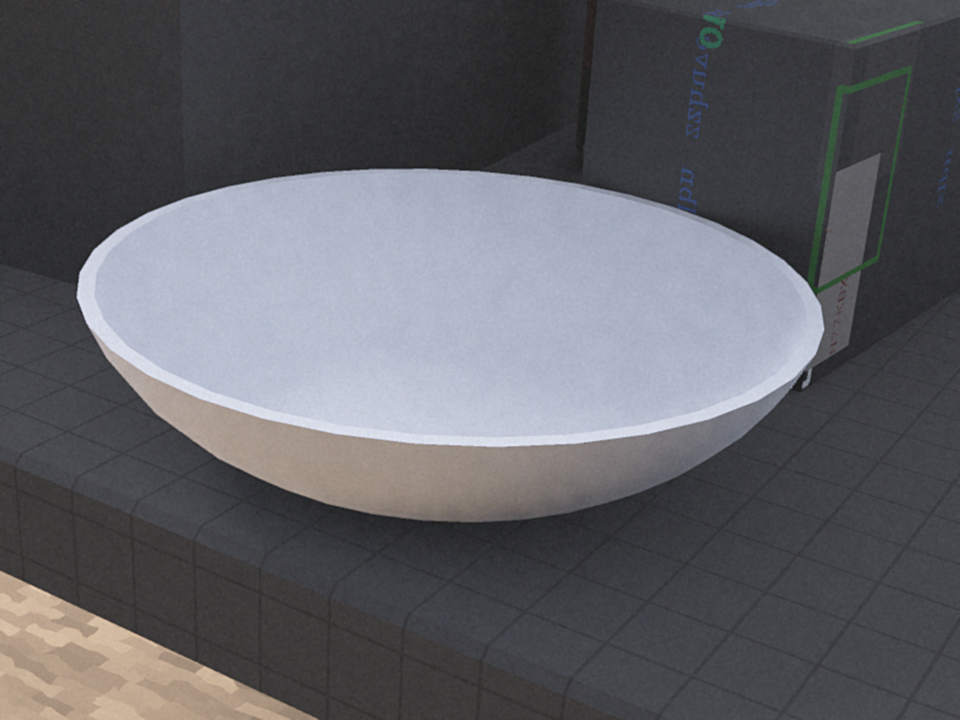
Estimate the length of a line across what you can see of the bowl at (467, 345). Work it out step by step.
Real span ≈ 12.5 cm
Endpoints: (90, 328), (808, 362)
Span in the image = √((808 − 90)² + (362 − 328)²) = 719 px
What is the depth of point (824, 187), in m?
0.32
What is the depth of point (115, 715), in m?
1.33
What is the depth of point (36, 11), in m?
0.35
